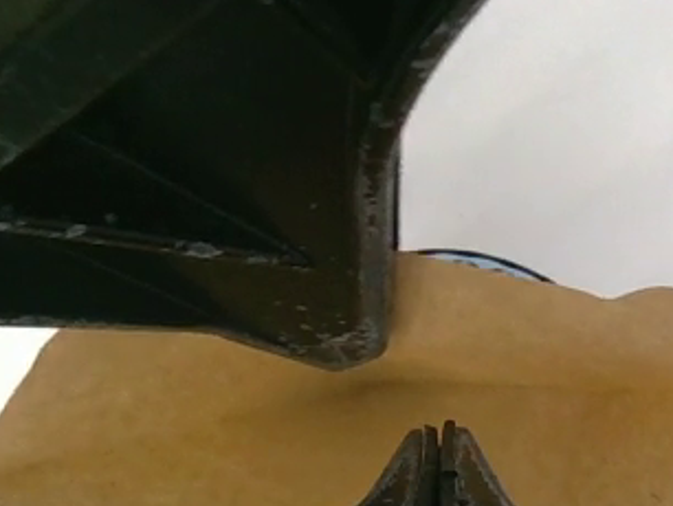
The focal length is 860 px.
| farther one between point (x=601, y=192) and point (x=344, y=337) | point (x=601, y=192) |
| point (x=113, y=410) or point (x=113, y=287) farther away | point (x=113, y=410) |
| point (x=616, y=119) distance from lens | 36 cm |
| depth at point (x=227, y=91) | 9 cm |
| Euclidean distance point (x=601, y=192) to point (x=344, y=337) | 25 cm |
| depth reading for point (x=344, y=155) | 9 cm |
